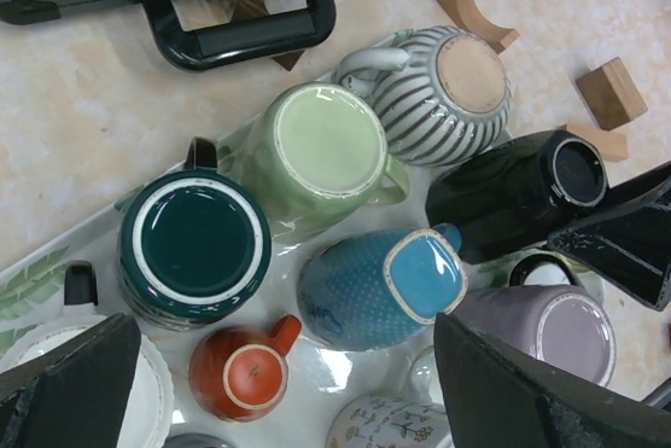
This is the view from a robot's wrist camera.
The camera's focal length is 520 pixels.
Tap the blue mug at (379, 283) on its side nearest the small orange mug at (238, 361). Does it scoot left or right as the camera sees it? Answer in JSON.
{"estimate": "right"}
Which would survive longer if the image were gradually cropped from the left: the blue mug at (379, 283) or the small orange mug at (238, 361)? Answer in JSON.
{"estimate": "the blue mug"}
